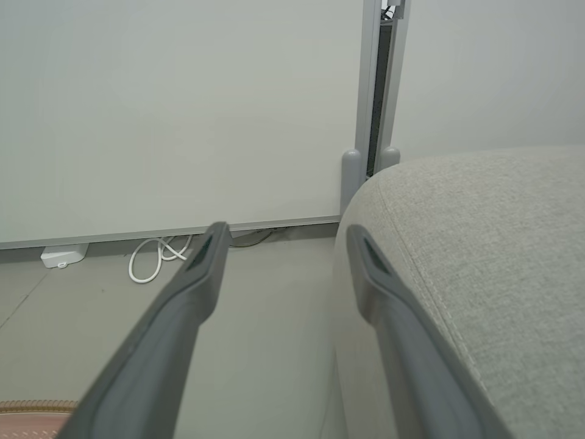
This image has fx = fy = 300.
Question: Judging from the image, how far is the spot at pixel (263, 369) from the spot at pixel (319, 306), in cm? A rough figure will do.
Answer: 16 centimetres

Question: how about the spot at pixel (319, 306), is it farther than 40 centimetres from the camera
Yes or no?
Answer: yes

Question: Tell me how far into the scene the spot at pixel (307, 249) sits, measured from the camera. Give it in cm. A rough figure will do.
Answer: 74 centimetres

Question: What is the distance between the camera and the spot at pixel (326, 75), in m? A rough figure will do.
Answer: 0.53 metres

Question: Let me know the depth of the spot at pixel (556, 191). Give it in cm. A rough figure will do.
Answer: 23 centimetres

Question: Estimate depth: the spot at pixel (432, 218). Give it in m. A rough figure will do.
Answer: 0.24 metres

